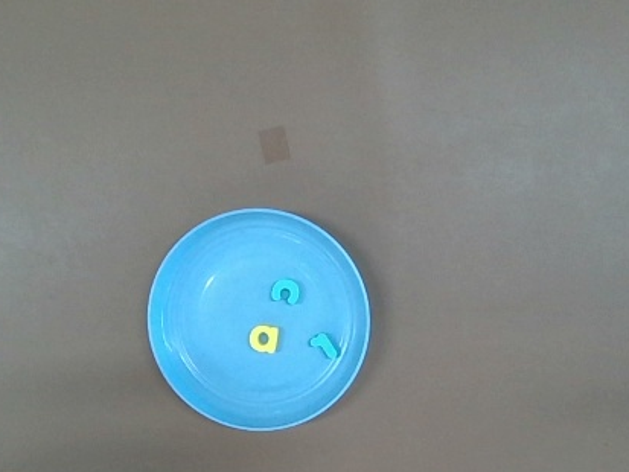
Q1. How wide must the gripper open to fit around the blue plate at 204,357 in mm?
A1. 198

Q2. Report the depth value at the blue plate at 204,357. [mm]
A2. 546

